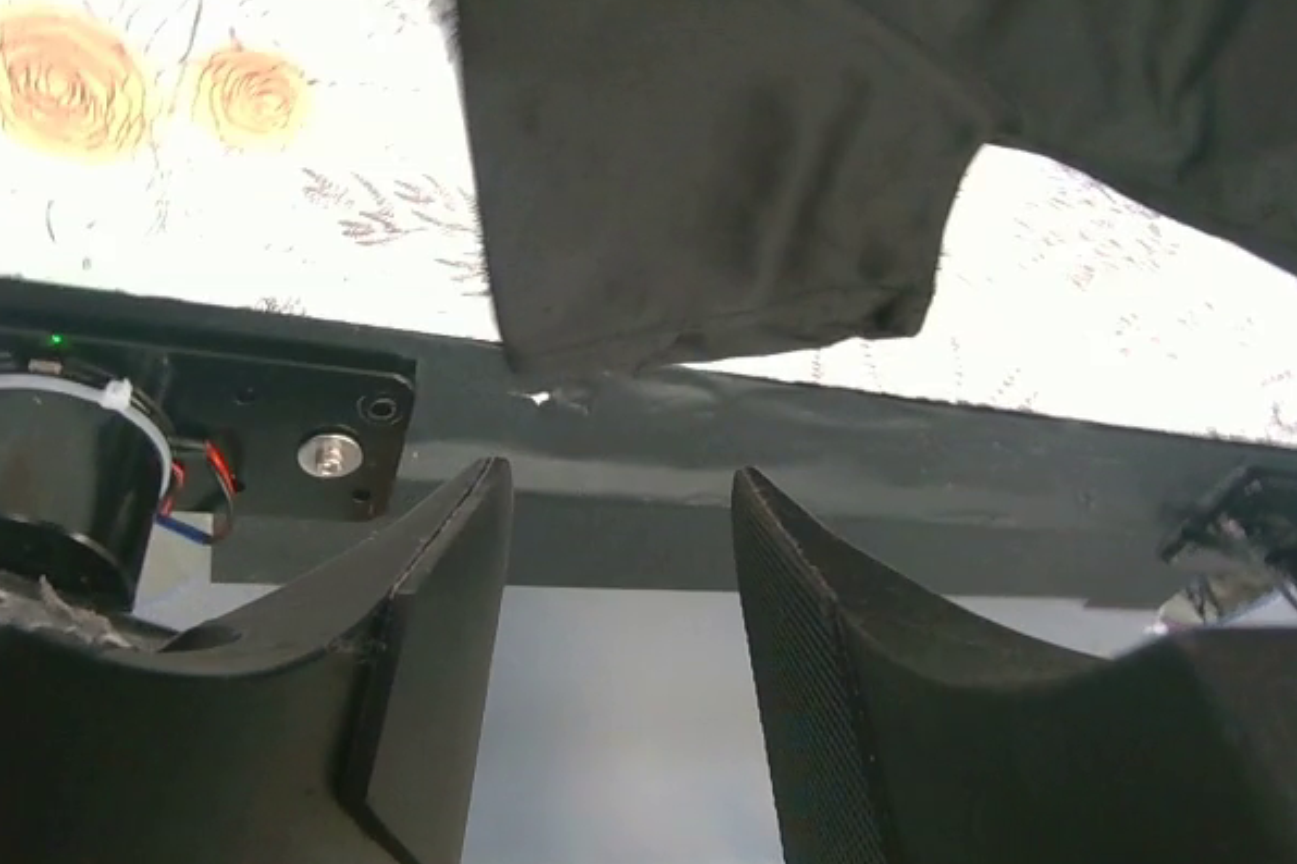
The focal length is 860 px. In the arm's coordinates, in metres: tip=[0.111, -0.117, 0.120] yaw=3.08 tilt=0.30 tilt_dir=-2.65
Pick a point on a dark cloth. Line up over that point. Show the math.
Dark cloth: pixel (747, 55)
Where the gripper would land: (514, 181)
Error right in the picture ≈ 0.061 m
Error up in the picture ≈ 0.029 m
Picture right, in the arm's axes = (cos(yaw), sin(yaw)) = (cos(3.08), sin(3.08)) = (-0.998, 0.062)
Picture up, in the arm's axes = (-sin(yaw), cos(yaw)) = (-0.062, -0.998)
Move = error right × picture right + error up × picture up = 0.061 × (-0.998, 0.062) + 0.029 × (-0.062, -0.998) = (-0.063, -0.025) m
Goal = tip + move = (0.111, -0.117) + (-0.063, -0.025) = (0.048, -0.142) m
Length of the move = √((-0.063)² + (-0.025)²) = 0.068 m
Lined up to begin with (within 0.02 m)? 0.068 ≥ 0.02, so no
